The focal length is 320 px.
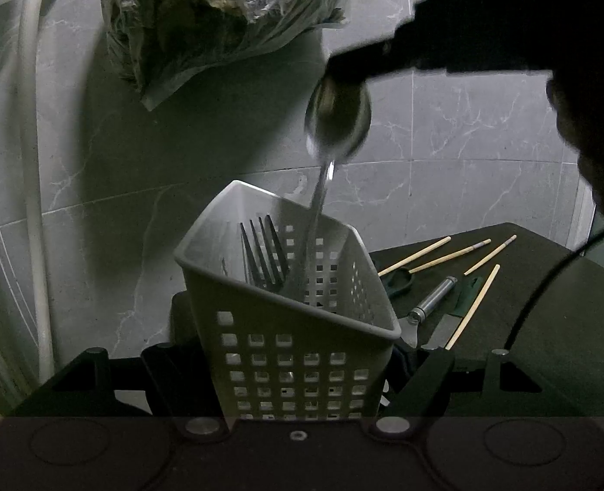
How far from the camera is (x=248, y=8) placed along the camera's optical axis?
19.7 centimetres

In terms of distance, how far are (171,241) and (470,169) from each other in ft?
1.702

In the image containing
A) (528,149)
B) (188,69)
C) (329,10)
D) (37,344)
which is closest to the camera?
(188,69)

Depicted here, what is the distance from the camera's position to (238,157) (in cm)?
38.4

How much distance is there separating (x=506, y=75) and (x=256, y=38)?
55.0 cm

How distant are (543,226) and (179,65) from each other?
92.4 cm

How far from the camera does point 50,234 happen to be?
320 millimetres

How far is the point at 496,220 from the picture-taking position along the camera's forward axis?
2.031 ft

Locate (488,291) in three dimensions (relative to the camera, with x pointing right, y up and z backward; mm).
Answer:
(253, -62, -385)

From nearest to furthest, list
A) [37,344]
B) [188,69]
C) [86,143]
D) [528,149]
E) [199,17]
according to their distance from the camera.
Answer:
[199,17], [188,69], [86,143], [37,344], [528,149]

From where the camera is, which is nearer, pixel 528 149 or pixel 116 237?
pixel 116 237

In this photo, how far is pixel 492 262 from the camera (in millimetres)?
465

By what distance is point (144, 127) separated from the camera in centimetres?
32.6

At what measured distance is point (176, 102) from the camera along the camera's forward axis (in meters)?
0.329

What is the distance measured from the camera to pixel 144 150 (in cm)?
33.6

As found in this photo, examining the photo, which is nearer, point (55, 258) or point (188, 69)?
point (188, 69)

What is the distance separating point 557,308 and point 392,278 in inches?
9.76

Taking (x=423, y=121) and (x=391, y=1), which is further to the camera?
(x=423, y=121)

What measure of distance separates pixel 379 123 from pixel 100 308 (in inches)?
18.61

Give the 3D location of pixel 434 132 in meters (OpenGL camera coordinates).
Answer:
(0.217, 0.185, -0.476)

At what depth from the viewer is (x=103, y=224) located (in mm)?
346

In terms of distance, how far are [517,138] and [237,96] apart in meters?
0.582

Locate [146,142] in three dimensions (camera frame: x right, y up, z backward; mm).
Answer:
(-180, 120, -333)
